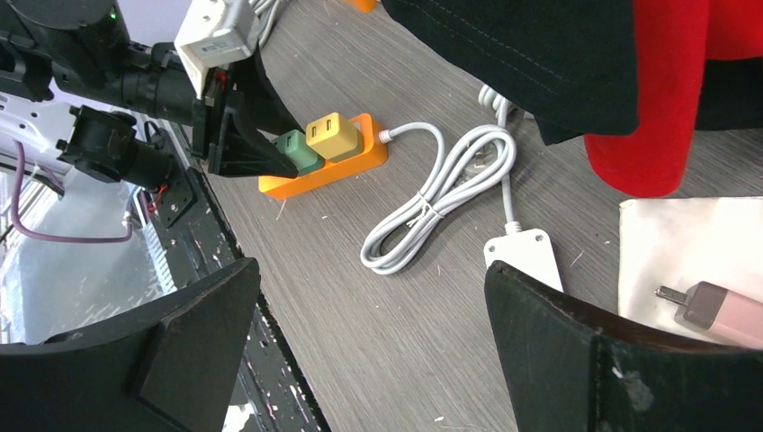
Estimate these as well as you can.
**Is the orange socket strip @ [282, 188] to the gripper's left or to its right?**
Left

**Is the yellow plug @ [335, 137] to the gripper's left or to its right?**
Left

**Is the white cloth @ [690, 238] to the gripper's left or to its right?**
Right

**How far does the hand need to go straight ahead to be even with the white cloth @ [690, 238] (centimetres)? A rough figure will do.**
8 centimetres

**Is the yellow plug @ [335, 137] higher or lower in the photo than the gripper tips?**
Higher

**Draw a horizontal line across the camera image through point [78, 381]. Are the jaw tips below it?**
No

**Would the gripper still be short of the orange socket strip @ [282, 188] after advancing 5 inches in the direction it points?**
Yes

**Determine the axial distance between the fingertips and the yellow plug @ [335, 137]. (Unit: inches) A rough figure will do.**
8 inches

